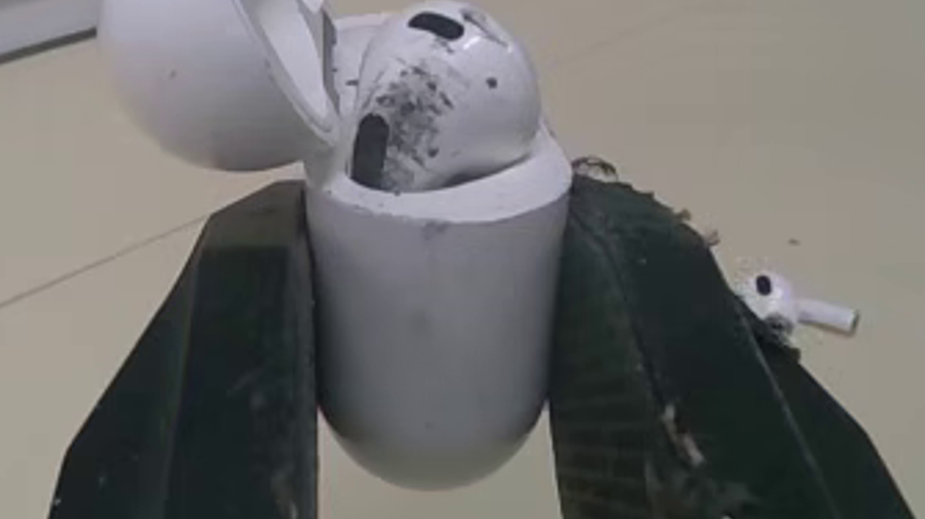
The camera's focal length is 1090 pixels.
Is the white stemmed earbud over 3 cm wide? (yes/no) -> no
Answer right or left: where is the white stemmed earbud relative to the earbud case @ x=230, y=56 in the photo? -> right
